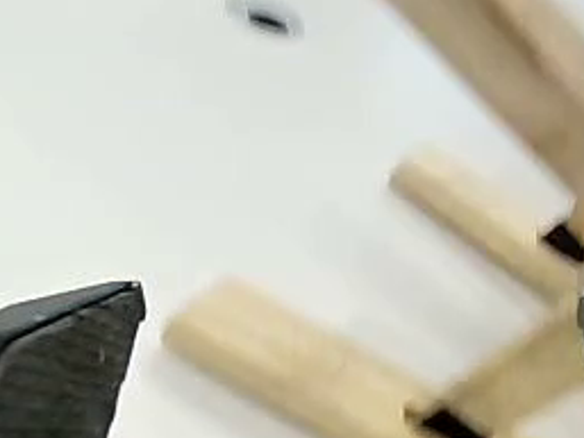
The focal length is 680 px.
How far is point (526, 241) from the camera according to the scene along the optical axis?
374 mm

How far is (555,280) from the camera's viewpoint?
36.0 cm

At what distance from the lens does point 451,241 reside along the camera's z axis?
0.366 meters

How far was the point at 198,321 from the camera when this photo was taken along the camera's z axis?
0.902ft
